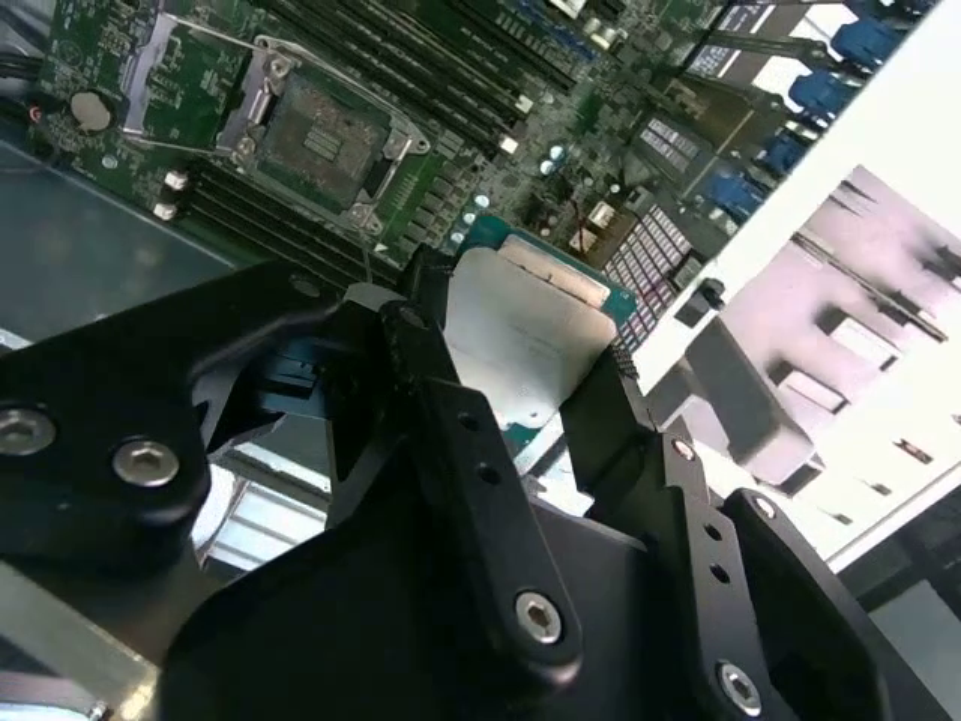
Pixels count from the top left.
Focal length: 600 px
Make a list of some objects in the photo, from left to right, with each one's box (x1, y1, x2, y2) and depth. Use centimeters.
green motherboard: [41, 0, 721, 287], 32.7 cm
black ram slot: [189, 165, 399, 287], 35.3 cm
black ram slot: [272, 0, 500, 155], 30.1 cm
black ram slot: [341, 0, 524, 123], 30.4 cm
black ram slot: [447, 0, 577, 93], 30.8 cm
blue connector: [706, 171, 767, 224], 21.5 cm
blue connector: [758, 132, 808, 176], 20.2 cm
blue connector: [788, 69, 859, 122], 19.4 cm
blue connector: [830, 17, 904, 69], 18.2 cm

